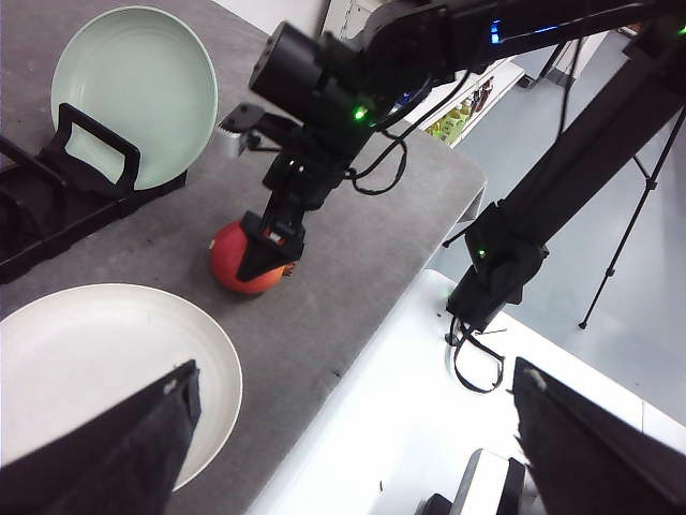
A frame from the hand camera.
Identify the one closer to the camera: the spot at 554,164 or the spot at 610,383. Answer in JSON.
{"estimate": "spot at 554,164"}
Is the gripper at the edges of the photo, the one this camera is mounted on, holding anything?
No, nothing can be seen between its dark fingers except the open view of the scene.
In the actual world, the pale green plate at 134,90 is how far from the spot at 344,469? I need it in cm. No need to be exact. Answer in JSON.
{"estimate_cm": 48}
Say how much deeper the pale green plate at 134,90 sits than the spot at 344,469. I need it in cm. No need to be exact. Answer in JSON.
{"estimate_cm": 13}
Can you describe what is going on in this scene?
A black robot arm reaches over a dark grey countertop, with its gripper at a round red object that looks like a fruit. A white plate lies on the counter, and a pale green plate stands in a black rack. To the right are a white surface, a light grey-blue floor and a thin black stand leg.
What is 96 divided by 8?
96 divided by 8 is 12.
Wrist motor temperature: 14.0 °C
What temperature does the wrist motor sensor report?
14.0 °C
